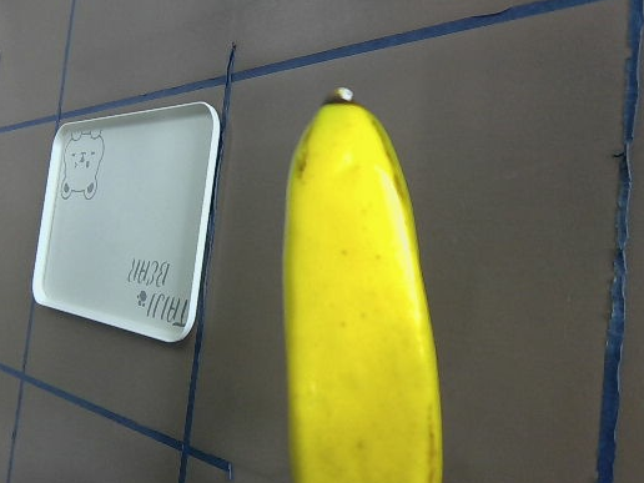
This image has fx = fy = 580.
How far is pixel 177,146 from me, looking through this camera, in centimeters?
67.4 cm
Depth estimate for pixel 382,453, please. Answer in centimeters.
12.9 cm
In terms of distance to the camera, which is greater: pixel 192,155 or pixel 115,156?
pixel 115,156
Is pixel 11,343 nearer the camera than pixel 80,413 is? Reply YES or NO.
NO
